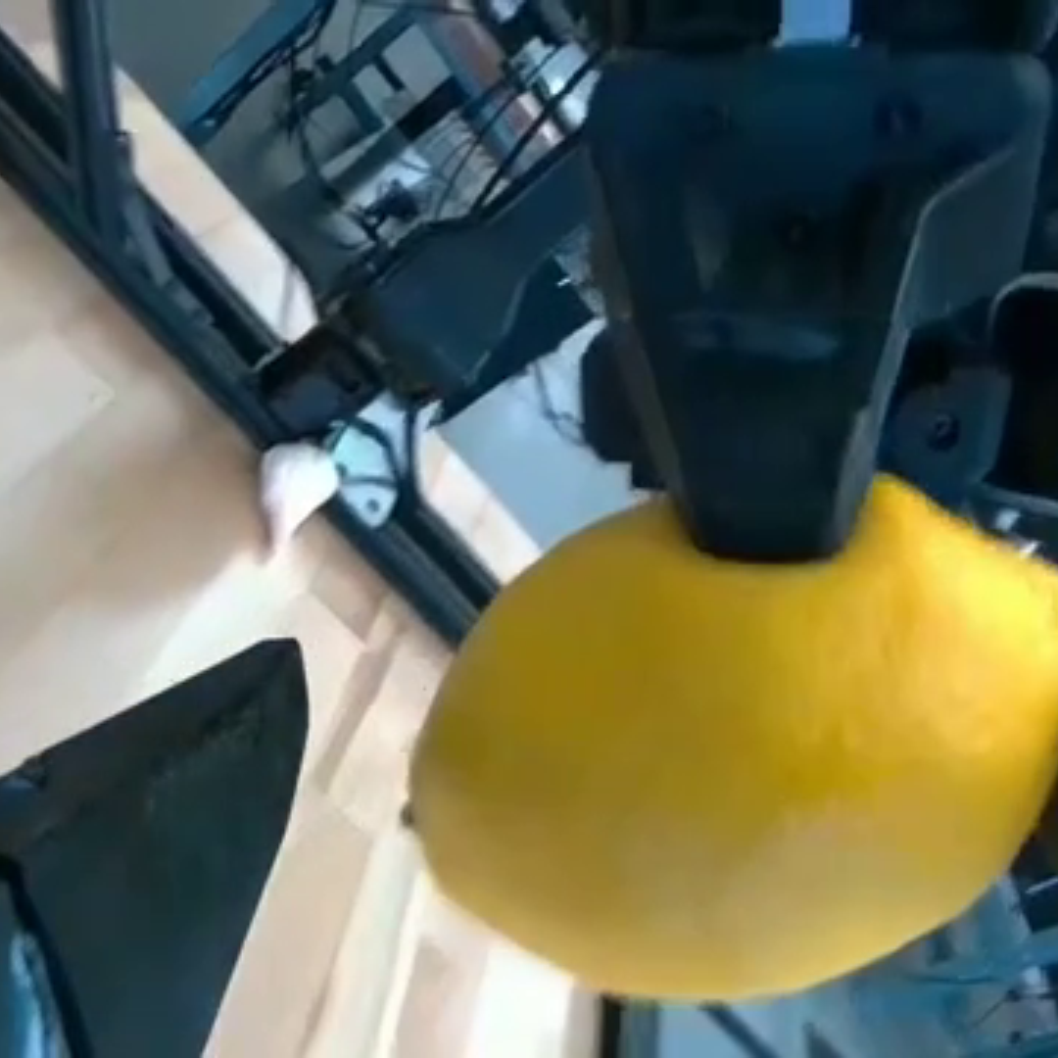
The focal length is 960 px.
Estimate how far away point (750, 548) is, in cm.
9.7
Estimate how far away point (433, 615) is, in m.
0.623
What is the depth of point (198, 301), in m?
0.563
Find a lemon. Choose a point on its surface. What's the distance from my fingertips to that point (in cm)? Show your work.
Where the fingertips would meet: at (638, 688), depth ~ 10.9 cm
Lemon: at (736, 753), depth ~ 8.7 cm
Forward = object depth - fingertip depth = 8.7 - 10.9 = -2.2 cm
Right of the fingertips ~ 0.7 cm
Down from the fingertips ~ 0.2 cm
Total distance = sqrt(forward**2 + right**2 + down**2) = sqrt((-2.2)**2 + 0.7**2 + 0.2**2) = 2.3 cm
